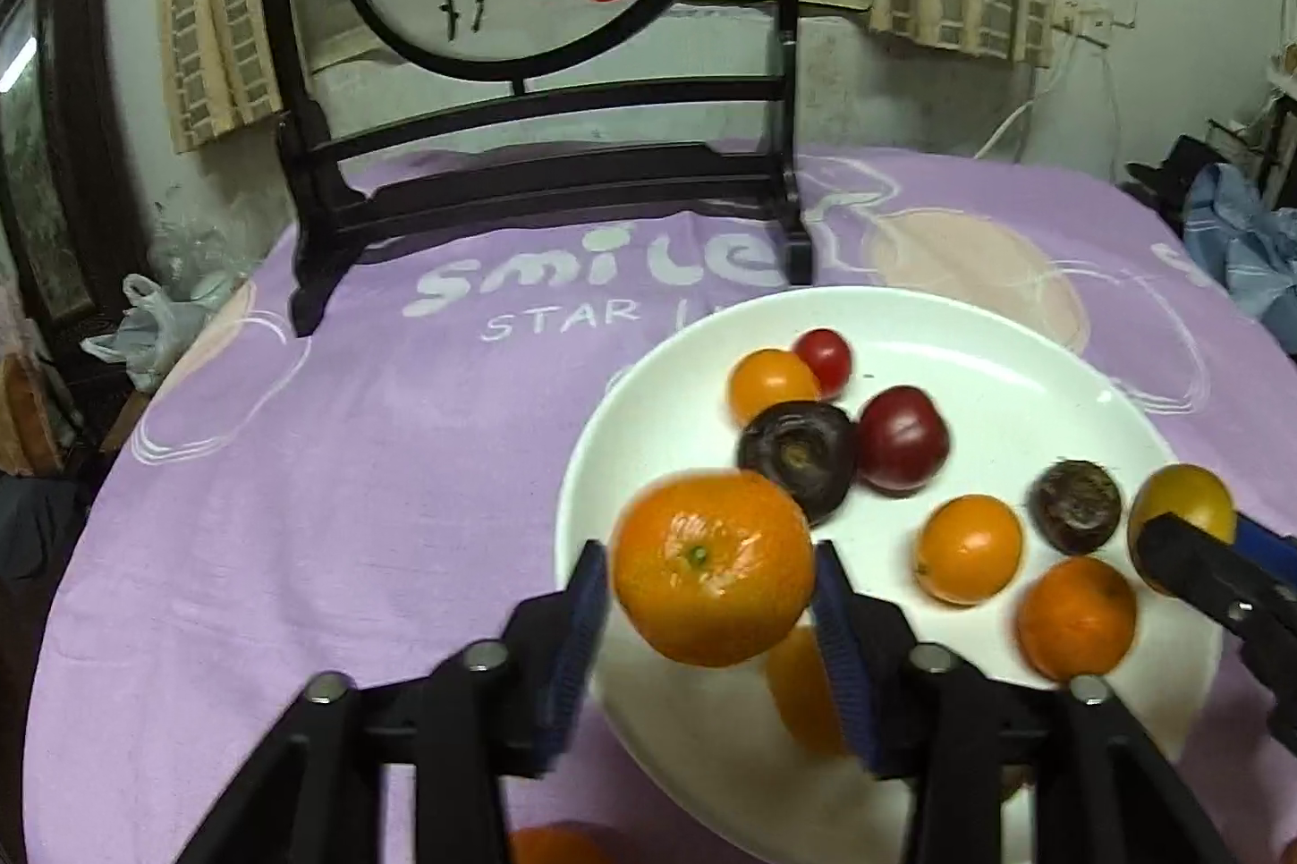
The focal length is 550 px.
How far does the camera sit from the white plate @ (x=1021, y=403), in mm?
236 mm.
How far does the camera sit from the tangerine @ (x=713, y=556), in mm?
101 mm.
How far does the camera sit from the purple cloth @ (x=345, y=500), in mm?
205 mm.
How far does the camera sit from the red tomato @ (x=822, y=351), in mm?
229 mm.
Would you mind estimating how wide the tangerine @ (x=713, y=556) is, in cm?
4.1 cm.
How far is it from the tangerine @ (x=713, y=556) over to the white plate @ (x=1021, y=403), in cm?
20.5 cm.
